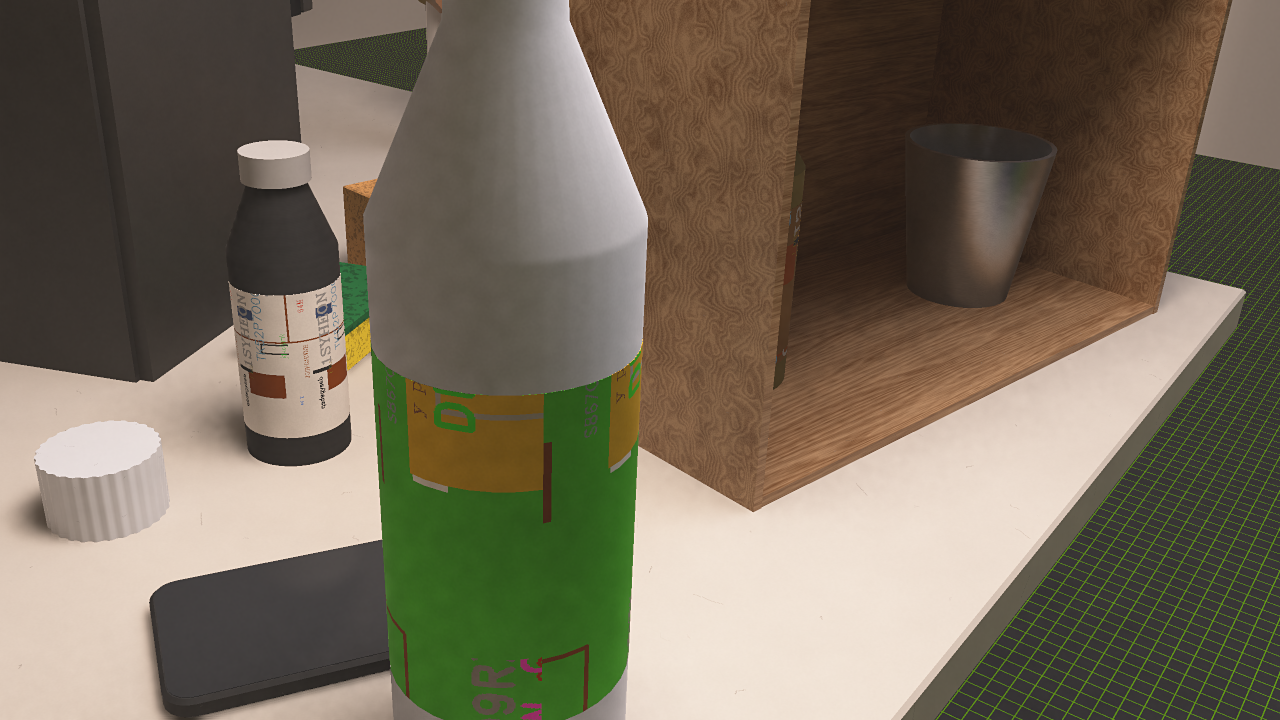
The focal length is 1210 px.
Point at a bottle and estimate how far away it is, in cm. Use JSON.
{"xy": [287, 311], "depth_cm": 53.0}
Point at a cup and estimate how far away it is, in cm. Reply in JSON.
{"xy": [970, 209], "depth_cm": 72.2}
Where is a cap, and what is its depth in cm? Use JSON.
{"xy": [102, 480], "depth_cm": 49.1}
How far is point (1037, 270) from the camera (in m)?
0.82
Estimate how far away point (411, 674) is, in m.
0.36
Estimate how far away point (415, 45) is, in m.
5.97
